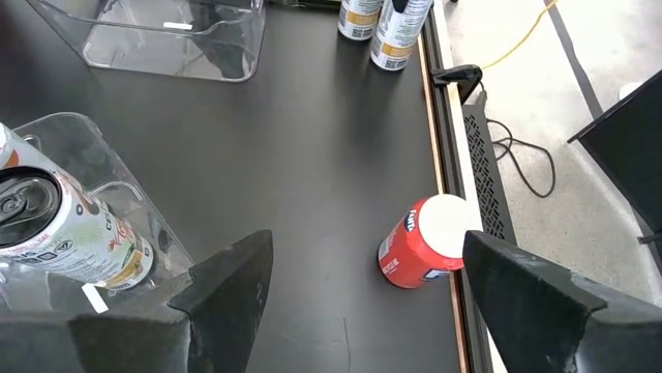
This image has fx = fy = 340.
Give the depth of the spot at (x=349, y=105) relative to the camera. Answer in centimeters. about 46.7 centimeters
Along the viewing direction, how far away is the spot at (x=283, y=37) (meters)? about 0.507 meters
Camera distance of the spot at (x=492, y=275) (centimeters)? about 8.8 centimeters
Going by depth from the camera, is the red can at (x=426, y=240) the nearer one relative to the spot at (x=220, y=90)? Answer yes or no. yes
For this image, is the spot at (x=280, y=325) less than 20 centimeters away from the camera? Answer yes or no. no
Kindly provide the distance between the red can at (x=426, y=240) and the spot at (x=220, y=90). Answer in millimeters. about 341 millimeters
